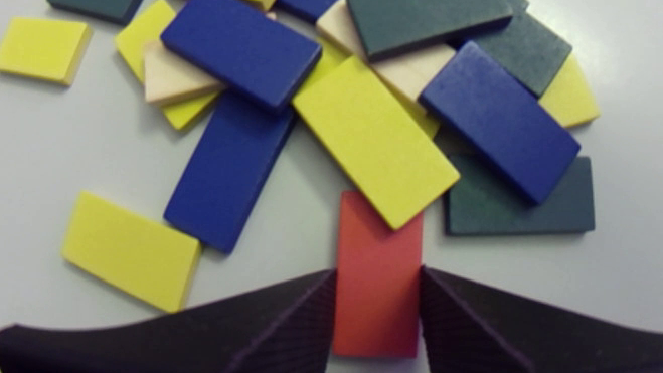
Operator: How far does the surface at x=16, y=246 sit from the red brick near x=375, y=276?
A. 251 millimeters
B. 57 millimeters
C. 27 millimeters
D. 119 millimeters
Robot: D
Operator: Estimate depth: the yellow brick near x=375, y=138.
A. 112 millimeters
B. 78 millimeters
Robot: A
Operator: Guess how far the red brick near x=375, y=276 is from the lens.
A. 93 millimeters
B. 138 millimeters
Robot: B
Operator: Measure the straight-line distance from the yellow brick near x=375, y=138 to the surface at x=120, y=278.
A. 19 millimeters
B. 39 millimeters
C. 80 millimeters
D. 164 millimeters
Robot: C
Operator: Find the depth of the surface at x=81, y=278.
A. 39 millimeters
B. 69 millimeters
C. 122 millimeters
D. 22 millimeters
Robot: C
Operator: does the surface at x=16, y=246 sit further than 60 millimeters away from the lens
A. No
B. Yes
Robot: B
